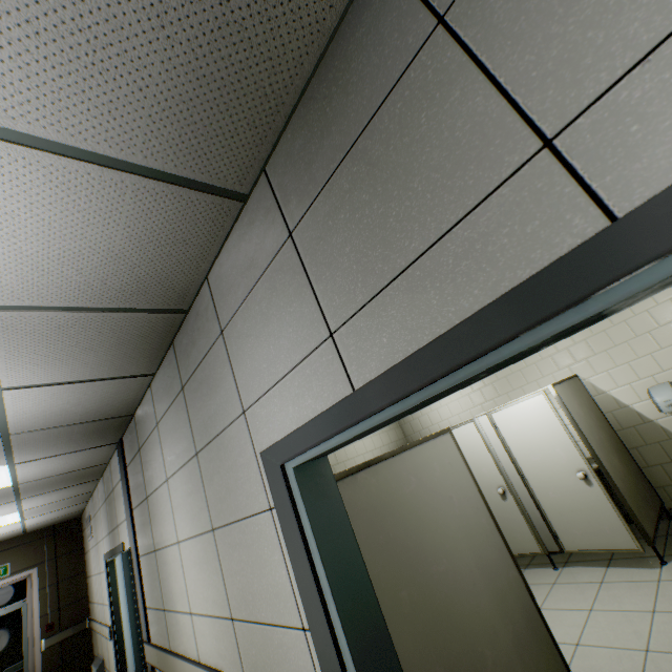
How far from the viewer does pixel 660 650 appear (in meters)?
2.46

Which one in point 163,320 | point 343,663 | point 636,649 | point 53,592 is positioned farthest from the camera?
point 53,592

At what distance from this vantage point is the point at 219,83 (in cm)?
117

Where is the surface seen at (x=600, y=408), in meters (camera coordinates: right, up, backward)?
(3.67, -1.01, -4.67)

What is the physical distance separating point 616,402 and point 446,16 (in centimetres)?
536

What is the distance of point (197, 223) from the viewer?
1663 mm

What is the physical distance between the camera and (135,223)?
1535mm

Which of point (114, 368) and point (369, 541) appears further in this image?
point (114, 368)

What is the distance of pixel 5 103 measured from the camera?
3.31ft

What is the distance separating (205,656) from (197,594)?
385mm

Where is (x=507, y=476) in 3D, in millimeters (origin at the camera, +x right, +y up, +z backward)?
(2283, -1864, -4469)

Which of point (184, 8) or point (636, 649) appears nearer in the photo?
point (184, 8)

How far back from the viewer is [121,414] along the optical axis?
3453 millimetres

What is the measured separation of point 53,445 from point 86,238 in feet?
10.4

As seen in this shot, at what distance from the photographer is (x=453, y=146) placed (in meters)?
0.87

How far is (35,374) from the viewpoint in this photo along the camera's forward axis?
229cm

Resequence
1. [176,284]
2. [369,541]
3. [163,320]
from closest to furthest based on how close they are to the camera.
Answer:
[369,541] → [176,284] → [163,320]

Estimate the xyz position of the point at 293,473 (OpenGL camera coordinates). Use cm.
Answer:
(-18, -59, -145)

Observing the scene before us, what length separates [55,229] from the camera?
1.42 metres

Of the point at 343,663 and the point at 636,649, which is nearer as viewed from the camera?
the point at 343,663

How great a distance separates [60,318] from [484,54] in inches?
89.8

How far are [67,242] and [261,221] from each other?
857mm

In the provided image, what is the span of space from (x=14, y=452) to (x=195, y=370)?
2.61 meters
